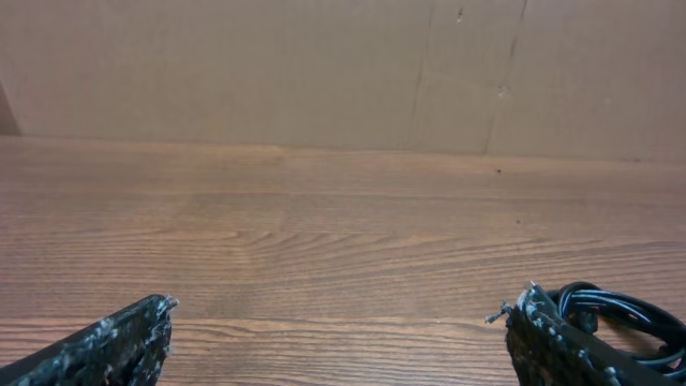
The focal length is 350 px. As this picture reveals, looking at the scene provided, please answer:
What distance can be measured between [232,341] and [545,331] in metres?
0.252

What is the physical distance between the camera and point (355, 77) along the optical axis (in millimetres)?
568

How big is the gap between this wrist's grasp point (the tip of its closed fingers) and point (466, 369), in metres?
0.222

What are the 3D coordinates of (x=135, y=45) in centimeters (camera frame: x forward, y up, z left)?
(52.5, 22.5, 31.7)

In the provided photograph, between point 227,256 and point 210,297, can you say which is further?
point 227,256

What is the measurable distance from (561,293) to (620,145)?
512mm

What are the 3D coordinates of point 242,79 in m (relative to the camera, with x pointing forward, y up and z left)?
(0.559, 0.183, 0.163)

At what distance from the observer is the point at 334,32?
21.09 inches

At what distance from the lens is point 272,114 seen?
0.589 m

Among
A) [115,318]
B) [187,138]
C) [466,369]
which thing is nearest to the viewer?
[115,318]

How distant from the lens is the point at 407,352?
276mm

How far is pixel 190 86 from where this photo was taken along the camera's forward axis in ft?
1.833

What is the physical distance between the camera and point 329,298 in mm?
320

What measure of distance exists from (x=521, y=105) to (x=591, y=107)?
0.131 m

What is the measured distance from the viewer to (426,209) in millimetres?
463

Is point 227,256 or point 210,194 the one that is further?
point 210,194

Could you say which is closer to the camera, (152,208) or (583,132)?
(152,208)

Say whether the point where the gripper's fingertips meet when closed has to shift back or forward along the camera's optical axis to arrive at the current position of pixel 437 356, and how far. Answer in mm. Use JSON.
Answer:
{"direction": "forward", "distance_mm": 180}

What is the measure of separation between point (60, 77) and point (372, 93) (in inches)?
19.40

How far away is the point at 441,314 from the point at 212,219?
0.276 m

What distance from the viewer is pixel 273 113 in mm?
588

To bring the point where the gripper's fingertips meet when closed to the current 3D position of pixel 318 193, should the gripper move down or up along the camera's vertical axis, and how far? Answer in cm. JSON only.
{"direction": "up", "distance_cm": 3.3}

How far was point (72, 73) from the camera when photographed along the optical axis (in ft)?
1.763

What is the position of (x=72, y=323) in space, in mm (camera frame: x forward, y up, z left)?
(278, -105, 219)

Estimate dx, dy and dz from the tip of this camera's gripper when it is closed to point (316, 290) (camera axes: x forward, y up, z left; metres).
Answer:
(0.233, -0.057, 0.025)

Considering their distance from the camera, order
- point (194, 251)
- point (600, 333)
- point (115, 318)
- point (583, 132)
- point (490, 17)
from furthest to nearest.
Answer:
point (583, 132) > point (490, 17) > point (194, 251) > point (600, 333) > point (115, 318)

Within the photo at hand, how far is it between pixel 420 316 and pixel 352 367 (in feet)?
0.263
